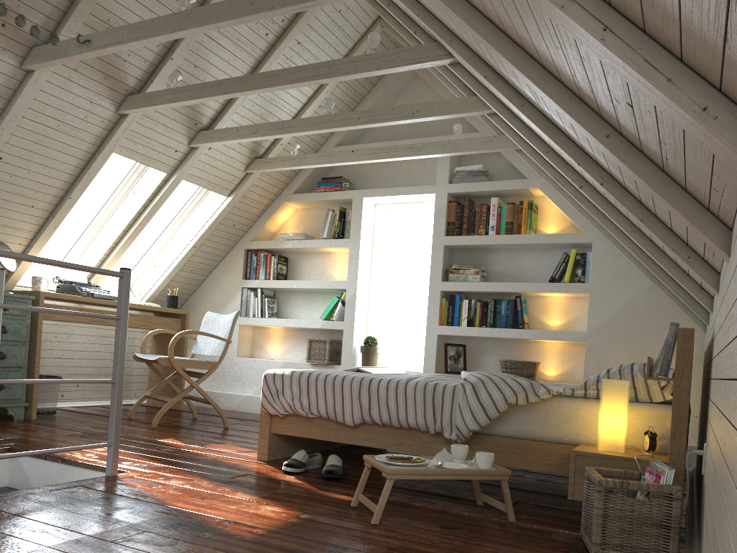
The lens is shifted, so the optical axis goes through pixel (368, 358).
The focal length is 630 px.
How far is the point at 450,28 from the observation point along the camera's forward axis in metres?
2.16

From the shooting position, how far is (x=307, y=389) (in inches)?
115

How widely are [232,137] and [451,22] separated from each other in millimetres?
2385

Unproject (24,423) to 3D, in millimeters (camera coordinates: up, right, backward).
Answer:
(-385, -2064, -3794)

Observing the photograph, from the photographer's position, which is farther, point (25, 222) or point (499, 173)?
point (499, 173)

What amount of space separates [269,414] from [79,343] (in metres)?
2.52

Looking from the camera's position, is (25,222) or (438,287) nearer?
(25,222)

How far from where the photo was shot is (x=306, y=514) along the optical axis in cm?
213

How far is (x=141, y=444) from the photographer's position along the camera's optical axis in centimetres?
331

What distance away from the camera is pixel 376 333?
5.16m

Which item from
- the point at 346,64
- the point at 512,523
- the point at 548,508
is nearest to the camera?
the point at 512,523

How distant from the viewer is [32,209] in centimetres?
395

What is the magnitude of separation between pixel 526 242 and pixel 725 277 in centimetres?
298

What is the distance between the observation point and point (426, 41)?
2.90 m

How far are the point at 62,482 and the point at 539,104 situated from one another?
2.46 m

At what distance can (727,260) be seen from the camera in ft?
4.30

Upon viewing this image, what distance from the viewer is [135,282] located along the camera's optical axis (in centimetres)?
536

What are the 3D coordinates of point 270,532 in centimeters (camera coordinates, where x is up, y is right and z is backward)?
(-52, -29, -189)

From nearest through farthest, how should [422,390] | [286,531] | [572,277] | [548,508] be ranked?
1. [286,531]
2. [548,508]
3. [422,390]
4. [572,277]

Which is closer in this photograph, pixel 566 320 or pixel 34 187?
pixel 34 187

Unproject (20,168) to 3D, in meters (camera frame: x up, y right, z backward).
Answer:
(1.10, -2.01, -3.66)

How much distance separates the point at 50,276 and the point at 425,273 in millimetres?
2849

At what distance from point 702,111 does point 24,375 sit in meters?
4.01
